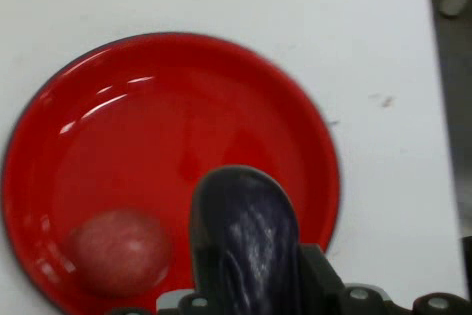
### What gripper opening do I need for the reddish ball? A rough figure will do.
6 cm

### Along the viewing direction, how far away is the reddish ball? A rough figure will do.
39 cm

